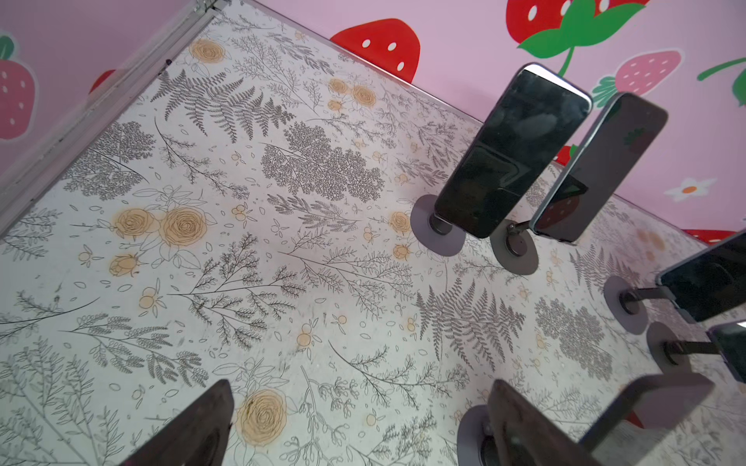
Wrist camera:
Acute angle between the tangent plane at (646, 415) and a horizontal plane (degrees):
39 degrees
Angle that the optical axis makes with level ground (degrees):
58 degrees
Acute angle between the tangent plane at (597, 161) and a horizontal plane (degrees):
54 degrees
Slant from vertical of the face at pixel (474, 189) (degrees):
32 degrees
